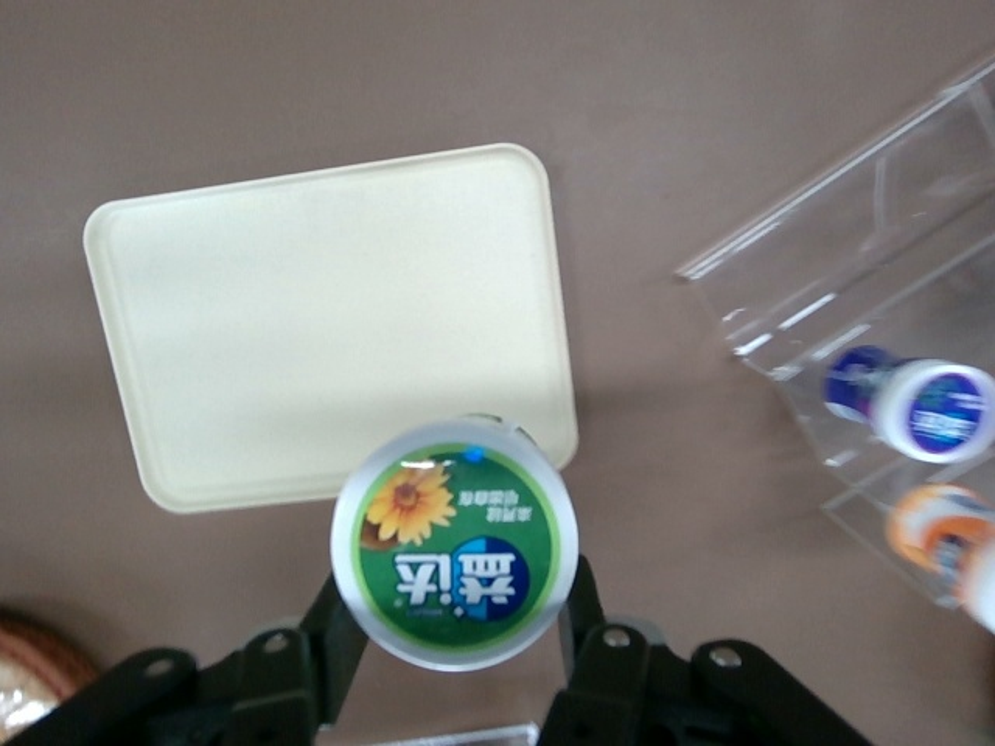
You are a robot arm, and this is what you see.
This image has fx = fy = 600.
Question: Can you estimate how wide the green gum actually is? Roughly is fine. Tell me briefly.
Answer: Maybe 0.05 metres.

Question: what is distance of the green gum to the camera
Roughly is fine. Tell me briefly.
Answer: Somewhere near 0.13 metres.

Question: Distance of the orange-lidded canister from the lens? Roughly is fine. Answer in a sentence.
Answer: It's 0.31 metres away.

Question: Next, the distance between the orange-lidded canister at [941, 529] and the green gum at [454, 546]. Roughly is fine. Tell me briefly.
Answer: Around 0.30 metres, point to point.

